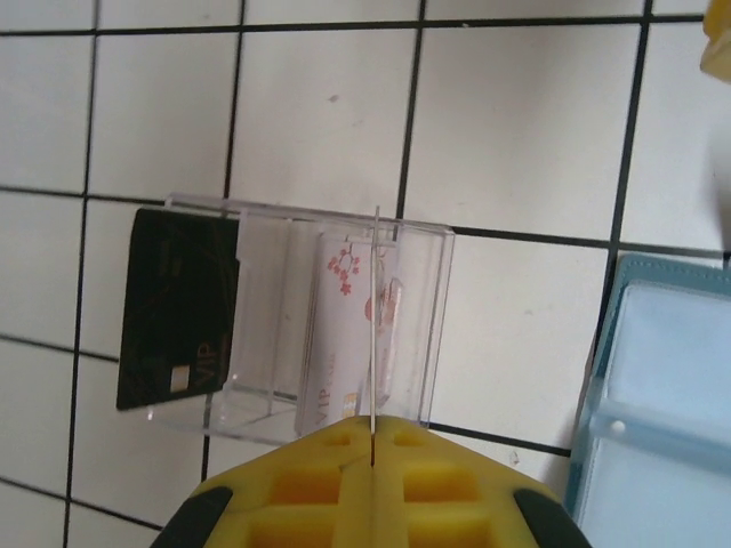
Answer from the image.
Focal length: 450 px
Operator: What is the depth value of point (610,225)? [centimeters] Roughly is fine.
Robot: Somewhere near 20 cm.
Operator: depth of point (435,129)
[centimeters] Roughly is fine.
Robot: Roughly 22 cm.
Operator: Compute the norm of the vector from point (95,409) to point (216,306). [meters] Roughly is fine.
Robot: roughly 0.14 m
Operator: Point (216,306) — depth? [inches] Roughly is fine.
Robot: About 8 in.
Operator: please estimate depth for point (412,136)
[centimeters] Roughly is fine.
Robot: I'd say 23 cm.
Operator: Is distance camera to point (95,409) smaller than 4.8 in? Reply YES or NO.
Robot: NO
